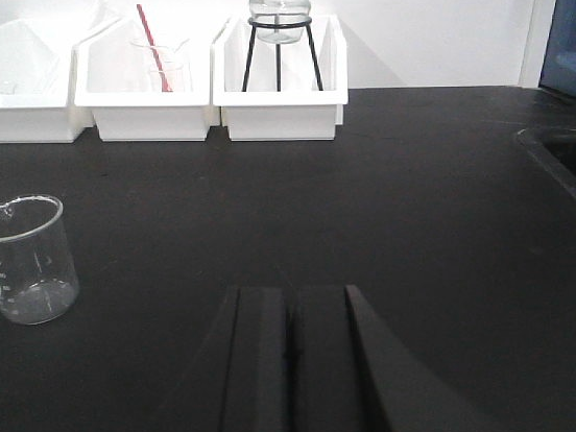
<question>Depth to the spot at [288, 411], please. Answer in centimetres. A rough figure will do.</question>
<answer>The depth is 8 centimetres.</answer>
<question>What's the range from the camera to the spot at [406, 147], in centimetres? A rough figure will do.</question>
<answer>Close to 60 centimetres.</answer>
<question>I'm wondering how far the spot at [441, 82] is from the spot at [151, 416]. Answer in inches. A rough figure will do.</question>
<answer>They're about 26 inches apart.</answer>
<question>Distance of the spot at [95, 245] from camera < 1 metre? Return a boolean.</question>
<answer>true</answer>
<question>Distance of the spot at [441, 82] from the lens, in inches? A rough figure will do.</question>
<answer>I'd estimate 31 inches.</answer>
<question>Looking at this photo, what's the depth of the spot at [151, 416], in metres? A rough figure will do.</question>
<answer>Its depth is about 0.29 metres.</answer>
